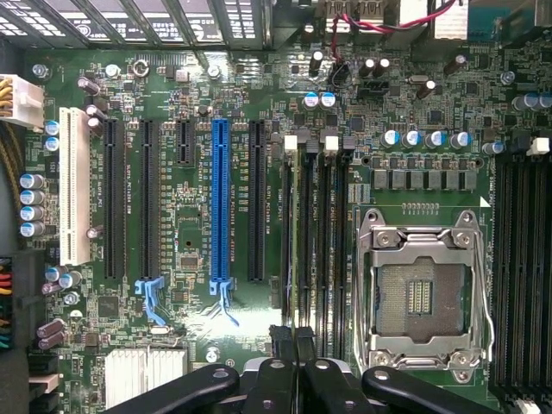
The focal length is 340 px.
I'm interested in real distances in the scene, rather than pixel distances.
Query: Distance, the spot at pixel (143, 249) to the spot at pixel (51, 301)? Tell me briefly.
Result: About 64 millimetres.
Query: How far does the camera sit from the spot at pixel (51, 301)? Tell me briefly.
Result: I'd estimate 198 millimetres.
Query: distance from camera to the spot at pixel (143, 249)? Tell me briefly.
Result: About 195 millimetres.
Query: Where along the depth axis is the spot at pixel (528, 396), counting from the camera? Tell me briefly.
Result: The camera is 193 millimetres from the spot at pixel (528, 396).
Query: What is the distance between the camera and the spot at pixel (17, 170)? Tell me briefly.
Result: The camera is 192 millimetres from the spot at pixel (17, 170).
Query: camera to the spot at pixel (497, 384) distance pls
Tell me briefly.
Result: 198 millimetres or so.
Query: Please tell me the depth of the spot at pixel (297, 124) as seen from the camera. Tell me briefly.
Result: The camera is 197 millimetres from the spot at pixel (297, 124).
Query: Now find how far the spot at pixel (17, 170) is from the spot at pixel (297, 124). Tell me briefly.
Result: I'd say 163 millimetres.
